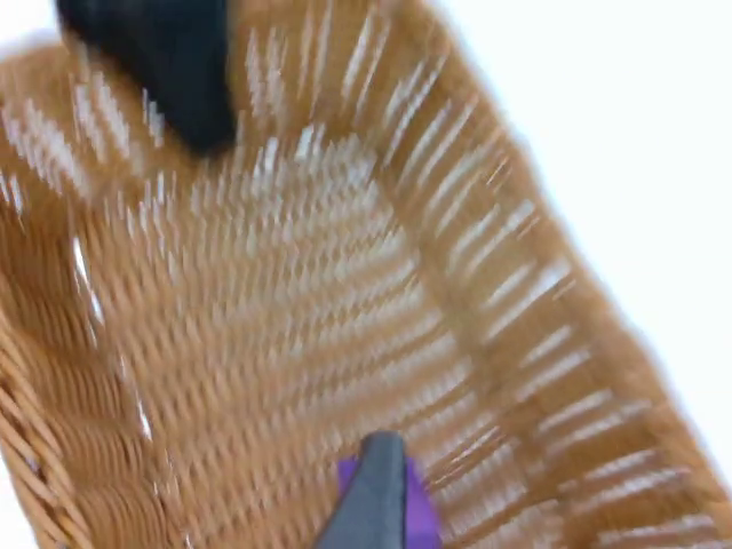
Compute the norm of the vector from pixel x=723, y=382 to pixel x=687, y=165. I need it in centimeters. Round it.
14 cm
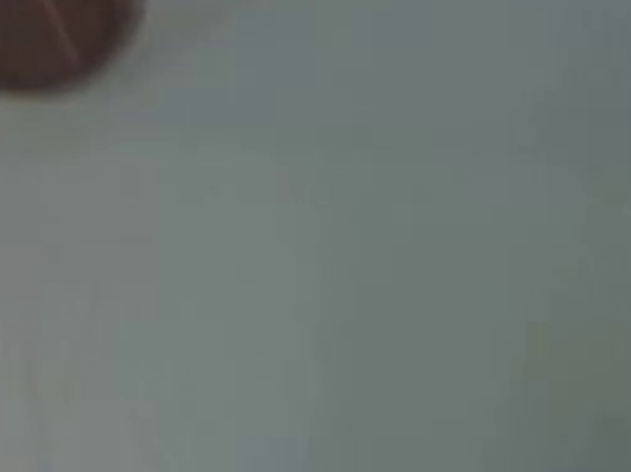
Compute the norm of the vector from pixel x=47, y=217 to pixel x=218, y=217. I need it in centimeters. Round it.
5 cm
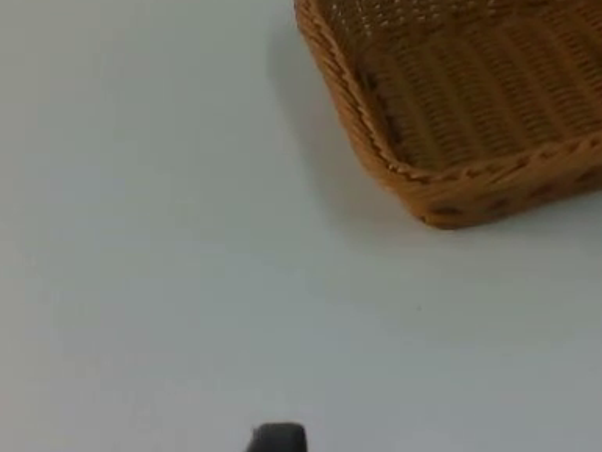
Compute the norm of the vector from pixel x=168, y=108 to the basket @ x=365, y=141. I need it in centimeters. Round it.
17 cm
